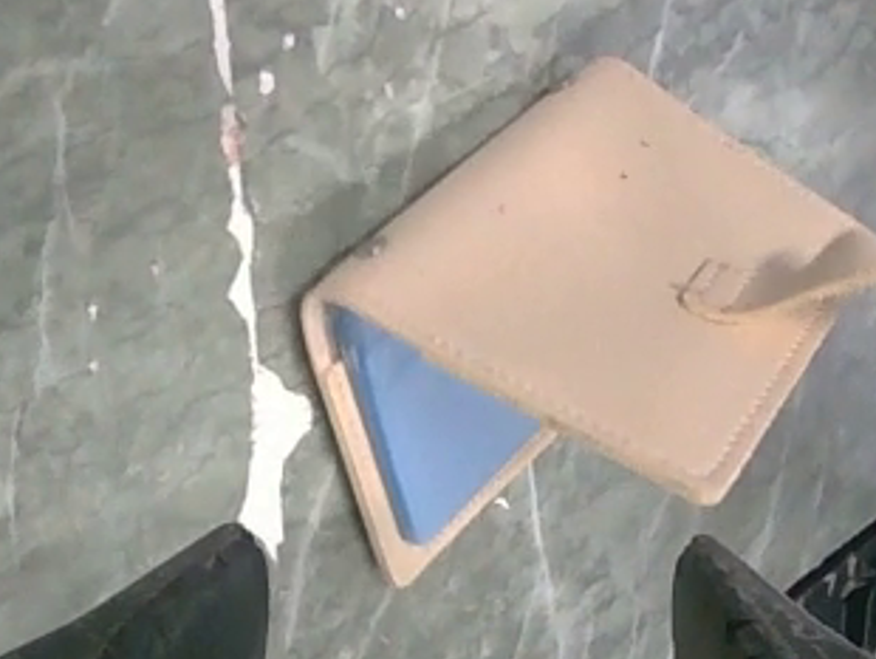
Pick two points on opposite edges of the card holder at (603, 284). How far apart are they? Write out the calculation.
True size ≈ 11.9 cm
Edge pixels: (317, 384), (856, 222)
Size in pixels = √((856 - 317)² + (384 - 222)²) = 563 px
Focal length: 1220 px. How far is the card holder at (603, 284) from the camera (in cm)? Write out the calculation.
Distance = focal length × true size / size in pixels = 1220 × 11.9 / 563 = 25.8 cm
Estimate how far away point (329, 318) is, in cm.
23.9
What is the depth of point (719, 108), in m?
0.339
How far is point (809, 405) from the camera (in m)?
0.423
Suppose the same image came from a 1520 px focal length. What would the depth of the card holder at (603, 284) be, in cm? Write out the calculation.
Distance = focal length × true size / size in pixels = 1520 × 11.9 / 563 = 32.1 cm
